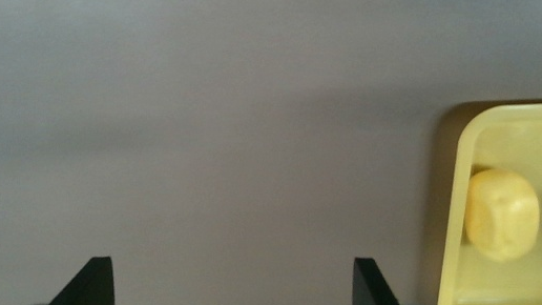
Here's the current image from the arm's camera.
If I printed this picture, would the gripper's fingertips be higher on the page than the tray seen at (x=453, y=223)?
No.
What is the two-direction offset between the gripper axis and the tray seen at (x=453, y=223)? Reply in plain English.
You'd move 7.9 in right and 2.0 in down.
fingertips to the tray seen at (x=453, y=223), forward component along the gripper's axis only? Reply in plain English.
Looks like 9.1 in.
